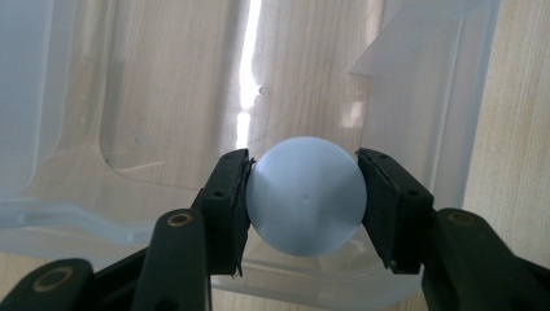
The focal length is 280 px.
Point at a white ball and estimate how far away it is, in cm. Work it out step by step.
Pixel: (306, 188)
Edges: (247, 196), (366, 196)
Size in pixels = 366 - 247 = 119 px
Physical size ≈ 3.7 cm
Depth = focal length * physical size / size in pixels = 280 * 3.7 / 119 = 8.7 cm
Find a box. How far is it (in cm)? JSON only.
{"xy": [148, 86], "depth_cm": 18.8}
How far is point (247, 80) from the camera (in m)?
0.18
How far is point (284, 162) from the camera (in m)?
0.09
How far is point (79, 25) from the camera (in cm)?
18.8
